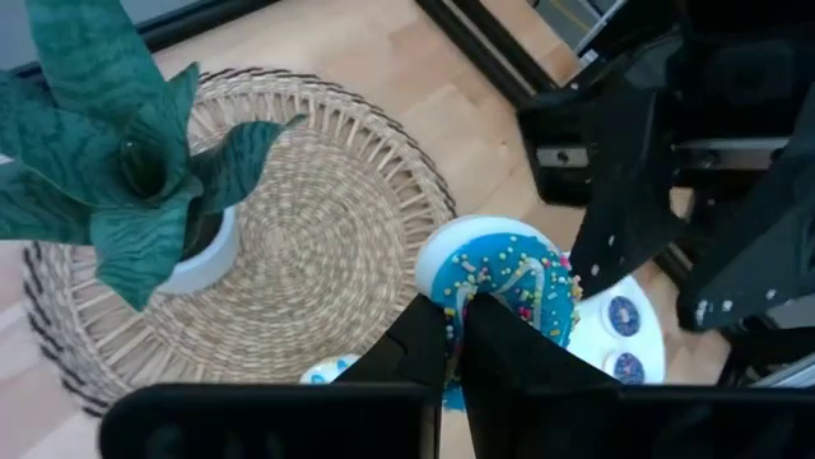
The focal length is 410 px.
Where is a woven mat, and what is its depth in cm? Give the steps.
Position in the image: (318, 242)
Edges: (83, 406), (386, 114)
Apparent size = sqrt((386 - 83)^2 + (406 - 114)^2) = 421 px
Physical size ≈ 38.0 cm
Depth = focal length * physical size / apparent size = 410 * 38.0 / 421 = 37.0 cm
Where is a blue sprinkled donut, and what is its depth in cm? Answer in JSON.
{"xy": [502, 276], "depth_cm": 9.2}
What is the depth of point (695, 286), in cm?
9.6
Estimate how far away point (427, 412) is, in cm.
3.4
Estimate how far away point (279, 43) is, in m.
0.47
